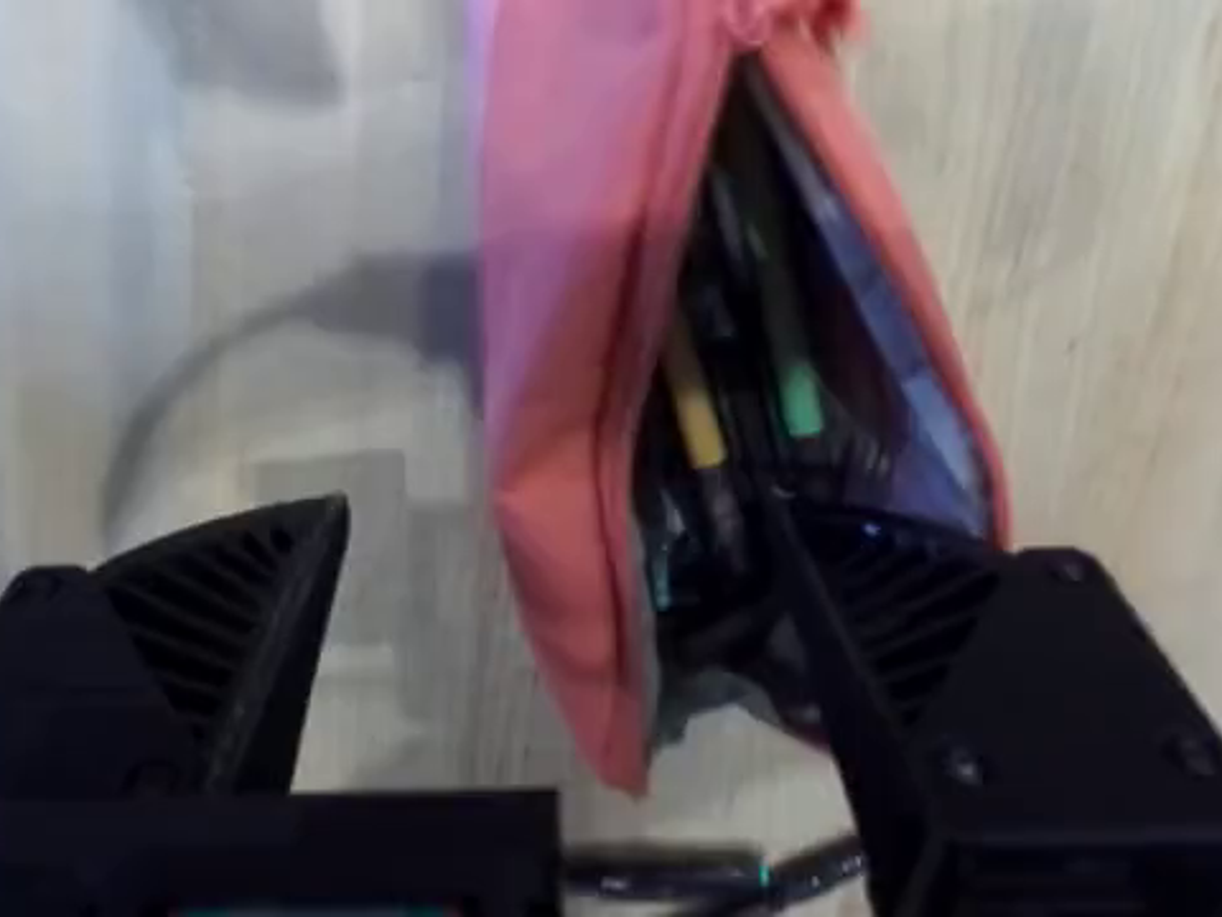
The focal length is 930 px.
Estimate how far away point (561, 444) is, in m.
0.203
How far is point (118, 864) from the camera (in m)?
0.096
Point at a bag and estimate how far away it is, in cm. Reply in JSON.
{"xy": [673, 131], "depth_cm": 17.2}
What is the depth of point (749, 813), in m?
0.311
